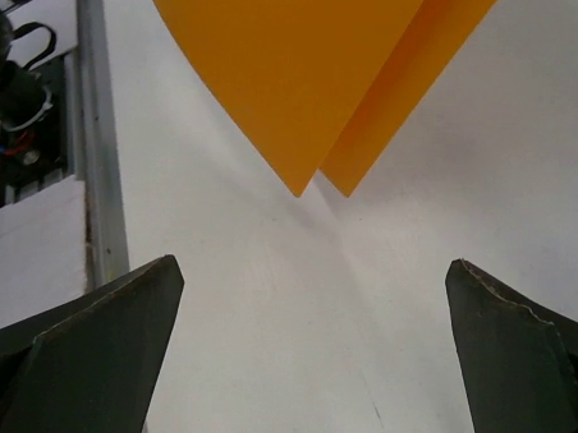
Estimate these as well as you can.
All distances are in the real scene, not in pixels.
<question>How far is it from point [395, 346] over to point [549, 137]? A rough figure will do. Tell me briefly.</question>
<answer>Between point [395, 346] and point [549, 137], the distance is 190 millimeters.</answer>
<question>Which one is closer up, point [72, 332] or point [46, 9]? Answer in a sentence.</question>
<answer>In this photo, of point [72, 332] and point [46, 9], the one closer to the camera is point [72, 332].</answer>
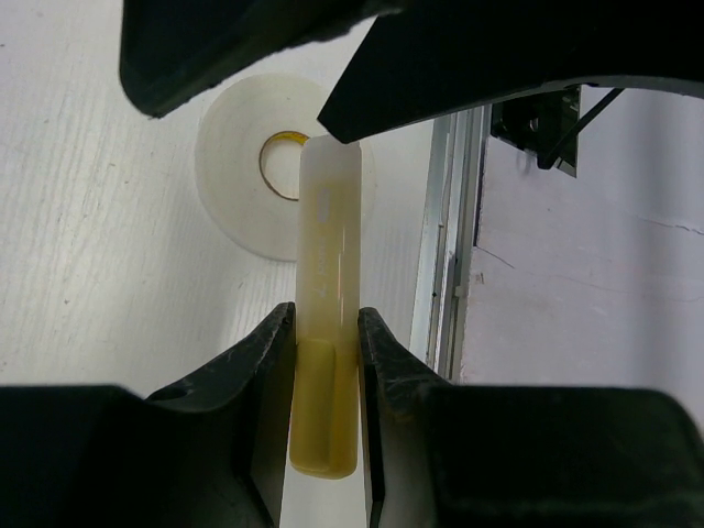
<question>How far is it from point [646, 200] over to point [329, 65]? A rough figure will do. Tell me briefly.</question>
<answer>Between point [646, 200] and point [329, 65], the distance is 359 millimeters.</answer>
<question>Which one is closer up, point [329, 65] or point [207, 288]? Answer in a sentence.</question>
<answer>In this photo, of point [329, 65] and point [207, 288], the one closer to the camera is point [207, 288].</answer>
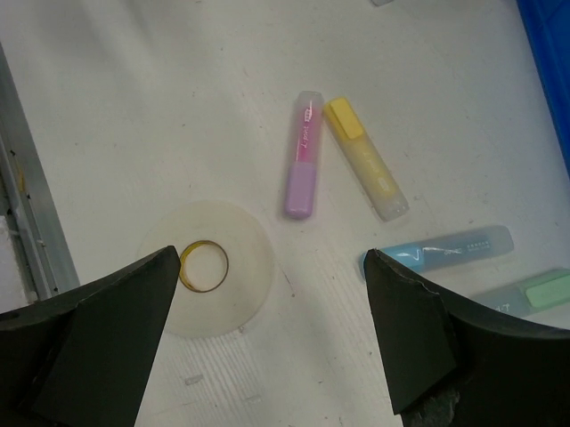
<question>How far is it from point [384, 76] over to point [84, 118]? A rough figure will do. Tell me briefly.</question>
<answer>Between point [384, 76] and point [84, 118], the distance is 288 millimeters.</answer>
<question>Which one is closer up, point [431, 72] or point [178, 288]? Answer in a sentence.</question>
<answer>In this photo, of point [431, 72] and point [178, 288], the one closer to the camera is point [178, 288].</answer>
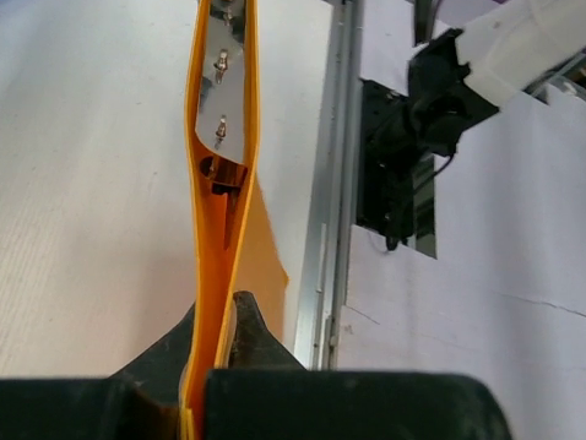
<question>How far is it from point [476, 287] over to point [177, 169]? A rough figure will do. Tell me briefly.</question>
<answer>Between point [476, 287] and point [177, 169], the distance is 360 millimeters.</answer>
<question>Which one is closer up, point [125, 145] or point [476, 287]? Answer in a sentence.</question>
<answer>In this photo, of point [125, 145] and point [476, 287], the one closer to the camera is point [125, 145].</answer>
